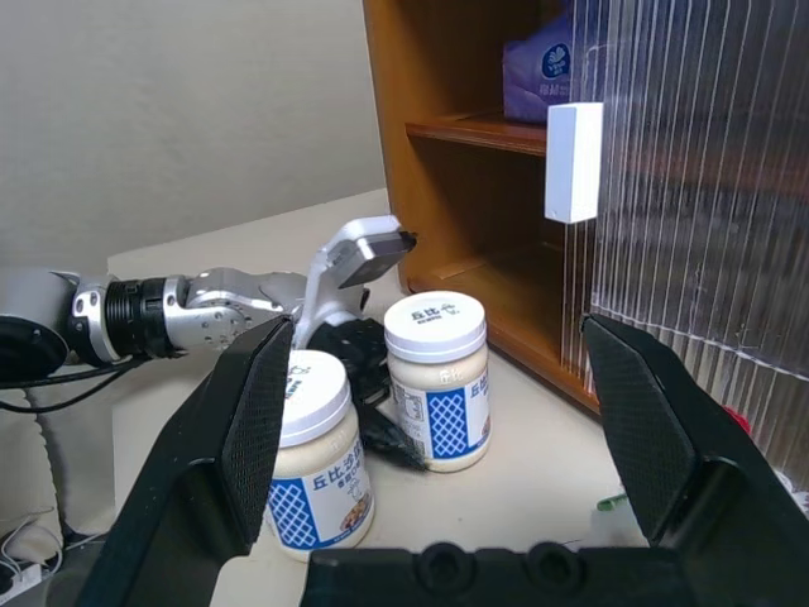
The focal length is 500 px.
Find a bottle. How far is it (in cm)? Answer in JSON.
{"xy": [436, 328], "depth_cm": 25.9}
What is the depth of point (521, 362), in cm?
35.1
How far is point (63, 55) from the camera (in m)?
0.804
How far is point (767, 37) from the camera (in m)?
0.171
